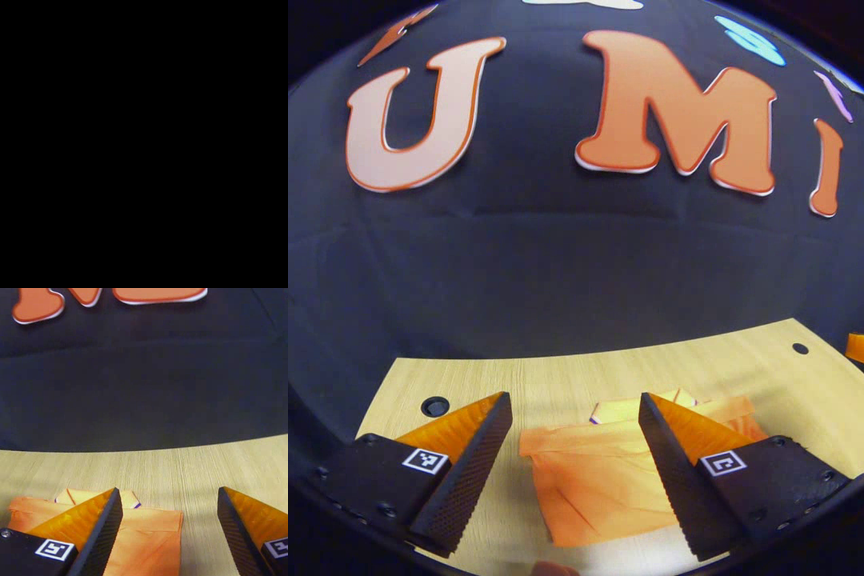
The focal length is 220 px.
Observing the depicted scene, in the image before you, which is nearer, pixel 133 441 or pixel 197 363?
pixel 197 363

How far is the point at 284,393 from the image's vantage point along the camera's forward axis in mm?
390

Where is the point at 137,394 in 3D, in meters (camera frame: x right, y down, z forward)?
(-0.013, -0.081, 0.419)

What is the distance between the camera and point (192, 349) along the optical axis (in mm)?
339

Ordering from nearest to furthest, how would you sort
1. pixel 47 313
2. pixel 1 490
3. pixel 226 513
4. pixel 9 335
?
1. pixel 226 513
2. pixel 47 313
3. pixel 9 335
4. pixel 1 490

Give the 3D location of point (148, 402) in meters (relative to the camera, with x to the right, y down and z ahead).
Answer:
(0.009, -0.066, 0.432)

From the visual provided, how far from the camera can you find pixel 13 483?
47.7 cm

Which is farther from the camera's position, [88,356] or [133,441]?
[133,441]

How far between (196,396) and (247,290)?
0.812 ft

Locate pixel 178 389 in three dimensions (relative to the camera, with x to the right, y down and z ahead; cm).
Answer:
(6.5, -9.1, 40.4)

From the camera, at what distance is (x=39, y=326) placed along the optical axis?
12.75 inches

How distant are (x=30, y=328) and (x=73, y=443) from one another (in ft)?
1.081

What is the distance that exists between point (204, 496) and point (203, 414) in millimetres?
193

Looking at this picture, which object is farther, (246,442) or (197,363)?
(246,442)

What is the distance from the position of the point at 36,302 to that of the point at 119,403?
281mm

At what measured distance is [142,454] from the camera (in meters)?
0.534

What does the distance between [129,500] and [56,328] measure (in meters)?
0.384

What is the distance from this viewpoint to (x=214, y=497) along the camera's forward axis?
0.385 meters

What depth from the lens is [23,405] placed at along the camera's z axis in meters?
0.468

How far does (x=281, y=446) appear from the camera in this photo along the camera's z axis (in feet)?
1.508

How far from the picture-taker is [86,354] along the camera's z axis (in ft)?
1.186

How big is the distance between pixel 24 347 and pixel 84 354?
134 millimetres

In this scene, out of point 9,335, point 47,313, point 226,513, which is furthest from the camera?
point 9,335
